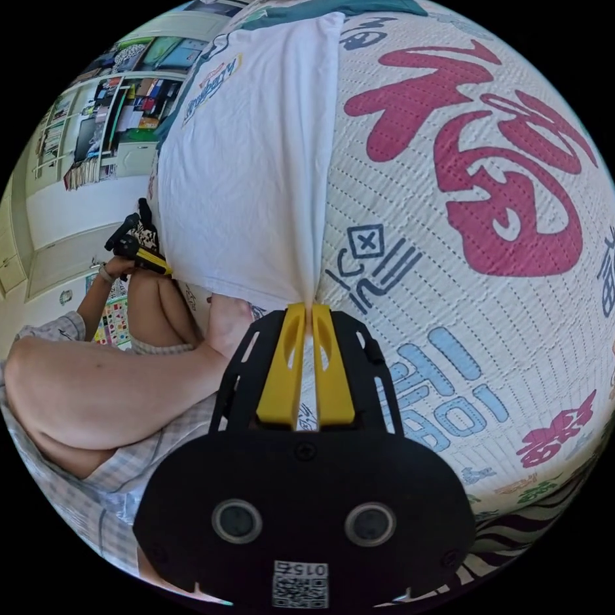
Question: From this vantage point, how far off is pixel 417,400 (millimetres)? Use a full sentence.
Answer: The depth of pixel 417,400 is 141 millimetres.

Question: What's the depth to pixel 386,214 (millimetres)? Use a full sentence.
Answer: Seen from the camera, pixel 386,214 lies at a depth of 117 millimetres.

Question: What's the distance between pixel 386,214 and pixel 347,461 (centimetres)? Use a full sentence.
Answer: Pixel 386,214 and pixel 347,461 are 14.2 centimetres apart.

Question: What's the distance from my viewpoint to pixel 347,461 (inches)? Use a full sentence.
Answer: Pixel 347,461 has a depth from the camera of 1.6 inches.

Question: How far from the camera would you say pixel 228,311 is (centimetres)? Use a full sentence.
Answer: Looking through the camera, pixel 228,311 is about 29.8 centimetres away.

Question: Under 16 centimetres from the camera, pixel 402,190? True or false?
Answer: True

